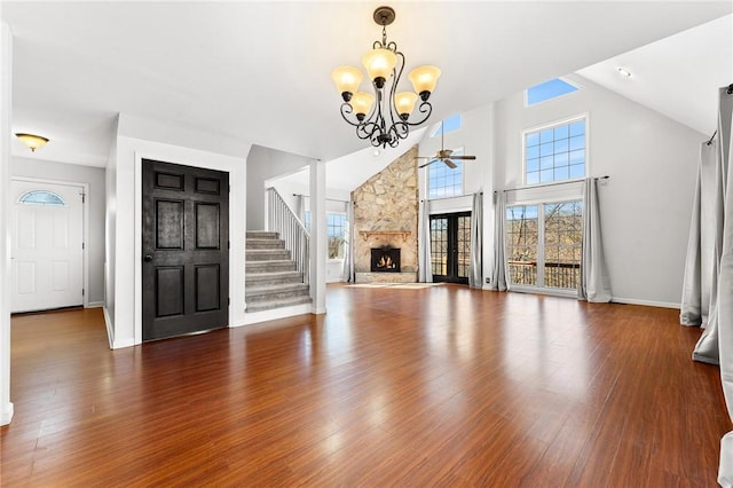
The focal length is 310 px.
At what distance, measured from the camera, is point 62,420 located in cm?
203

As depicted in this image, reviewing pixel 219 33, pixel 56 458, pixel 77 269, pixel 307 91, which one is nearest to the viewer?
pixel 56 458

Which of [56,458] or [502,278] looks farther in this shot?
[502,278]

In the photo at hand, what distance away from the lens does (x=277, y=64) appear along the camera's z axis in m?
2.41

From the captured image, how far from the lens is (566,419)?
79.7 inches

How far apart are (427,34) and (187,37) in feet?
5.31

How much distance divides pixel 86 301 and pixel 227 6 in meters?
6.43

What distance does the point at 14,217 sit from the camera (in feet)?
16.7

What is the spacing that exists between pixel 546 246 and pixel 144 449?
789cm

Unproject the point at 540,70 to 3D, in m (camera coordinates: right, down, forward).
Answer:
(1.39, -1.39, 2.46)

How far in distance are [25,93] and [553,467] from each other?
508 cm

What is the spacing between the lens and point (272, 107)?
319 cm

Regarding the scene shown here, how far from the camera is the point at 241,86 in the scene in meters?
2.77

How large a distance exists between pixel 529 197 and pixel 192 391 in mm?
7700

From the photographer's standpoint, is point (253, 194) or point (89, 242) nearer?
point (89, 242)

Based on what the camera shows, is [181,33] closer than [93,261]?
Yes

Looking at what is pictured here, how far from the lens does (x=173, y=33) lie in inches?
80.4

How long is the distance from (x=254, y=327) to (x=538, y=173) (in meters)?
7.14

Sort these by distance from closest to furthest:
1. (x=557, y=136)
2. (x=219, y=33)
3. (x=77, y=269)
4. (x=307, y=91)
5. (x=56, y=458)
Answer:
(x=56, y=458) → (x=219, y=33) → (x=307, y=91) → (x=77, y=269) → (x=557, y=136)

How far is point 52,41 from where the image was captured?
2123 millimetres

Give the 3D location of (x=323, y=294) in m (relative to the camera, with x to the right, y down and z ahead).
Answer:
(-0.73, 0.87, 5.25)

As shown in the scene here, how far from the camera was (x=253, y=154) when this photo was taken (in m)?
7.13

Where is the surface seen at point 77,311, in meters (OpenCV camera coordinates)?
(-5.10, 1.18, 5.43)
